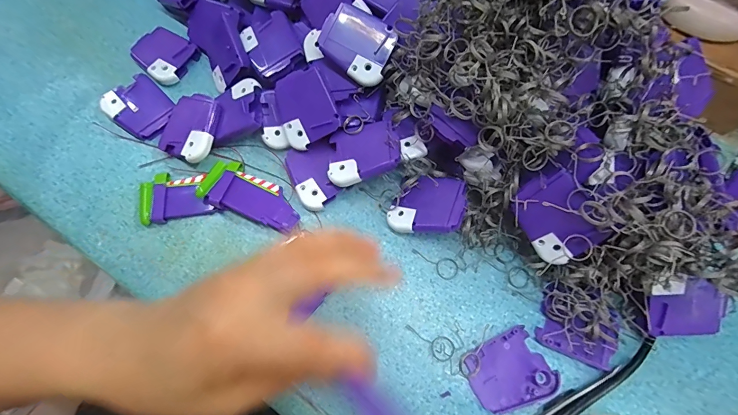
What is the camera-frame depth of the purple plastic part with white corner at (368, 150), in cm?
31.2
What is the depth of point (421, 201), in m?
0.304
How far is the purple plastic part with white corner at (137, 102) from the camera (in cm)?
35.3
